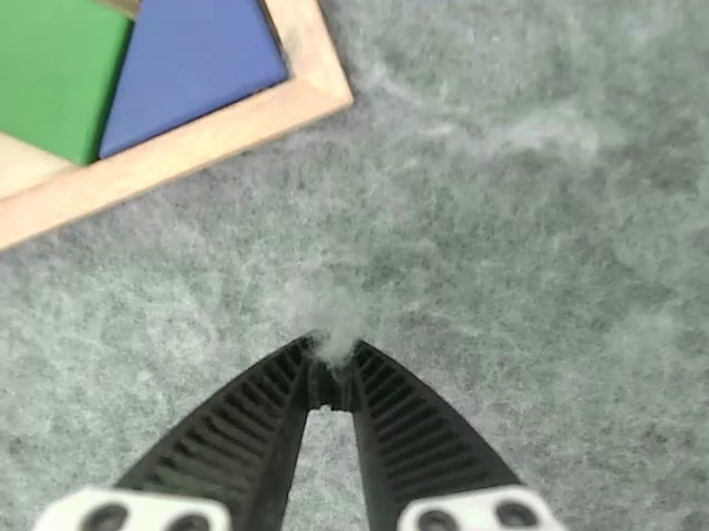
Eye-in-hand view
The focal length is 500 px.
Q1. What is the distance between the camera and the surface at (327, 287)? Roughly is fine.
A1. 5 inches

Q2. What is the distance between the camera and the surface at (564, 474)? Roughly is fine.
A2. 6 inches

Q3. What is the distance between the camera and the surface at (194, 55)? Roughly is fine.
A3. 4 inches

